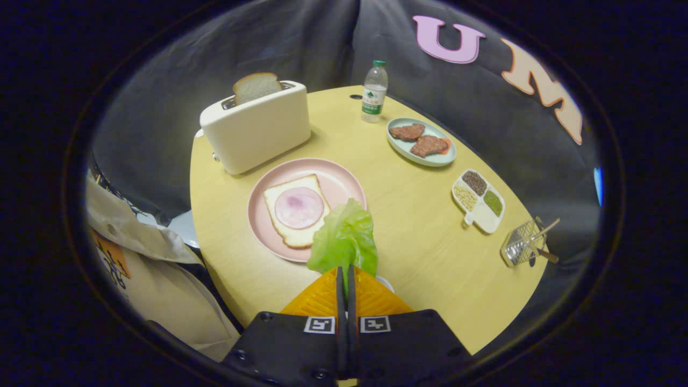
Measured from the camera, the farther of the spot at pixel (446,82) and the spot at pixel (241,192) is the spot at pixel (446,82).
Straight-line distance, the spot at pixel (289,169) to the spot at pixel (446,82): 64.0 cm.
In this image, the depth of the spot at pixel (289,169) is roughly 32.6 cm.
As the crow flies, the spot at pixel (459,255) to the spot at pixel (488,144) is 46.7 cm.
